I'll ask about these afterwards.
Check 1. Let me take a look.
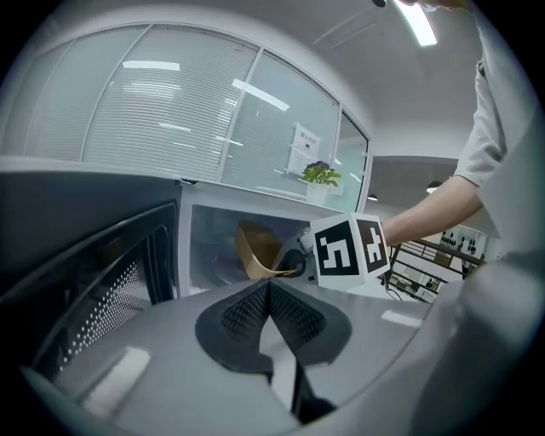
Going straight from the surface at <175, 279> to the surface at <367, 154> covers 2659 mm.
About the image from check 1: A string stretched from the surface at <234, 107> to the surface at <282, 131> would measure 430 mm.
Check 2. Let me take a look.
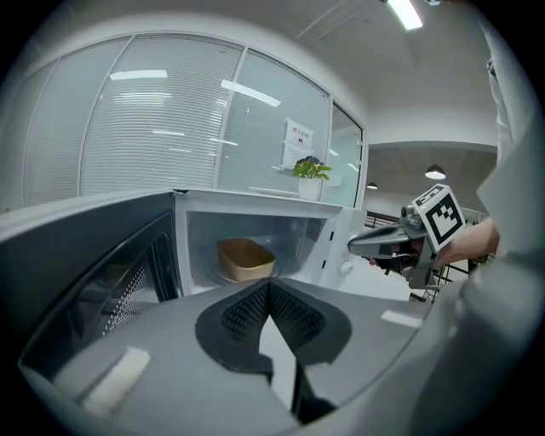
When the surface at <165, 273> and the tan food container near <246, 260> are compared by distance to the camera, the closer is the surface at <165, 273>.
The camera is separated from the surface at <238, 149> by 878 mm.
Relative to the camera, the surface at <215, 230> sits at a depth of 434 mm.
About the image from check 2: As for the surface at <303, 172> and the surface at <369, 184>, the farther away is the surface at <369, 184>.
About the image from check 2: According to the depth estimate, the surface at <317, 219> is 300 mm from the camera.
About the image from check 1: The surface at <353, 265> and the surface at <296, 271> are 121 mm apart.
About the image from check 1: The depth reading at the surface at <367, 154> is 1756 mm.
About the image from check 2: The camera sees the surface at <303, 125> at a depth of 1102 mm.
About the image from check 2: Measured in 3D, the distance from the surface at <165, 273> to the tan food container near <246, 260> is 270 mm.
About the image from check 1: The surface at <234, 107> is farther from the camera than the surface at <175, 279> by 622 mm.
